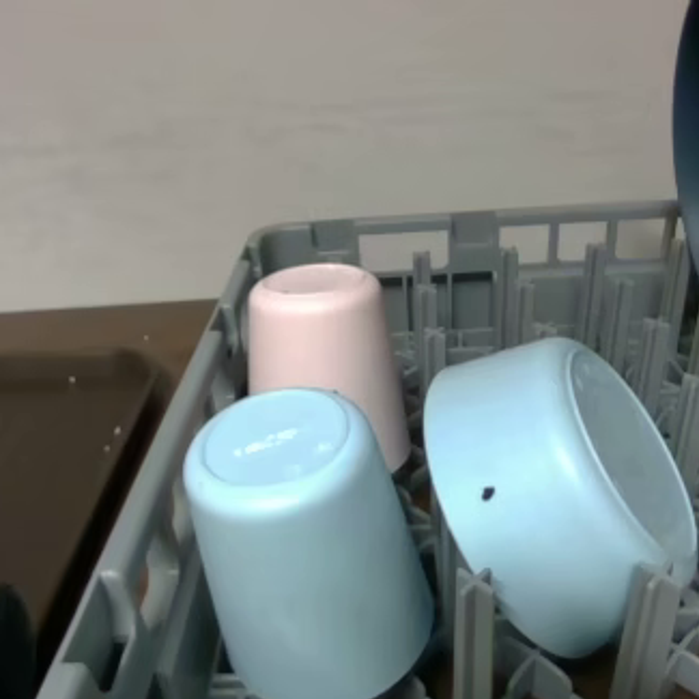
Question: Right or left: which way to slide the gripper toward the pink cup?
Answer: left

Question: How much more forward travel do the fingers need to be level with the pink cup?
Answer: approx. 19.2 cm

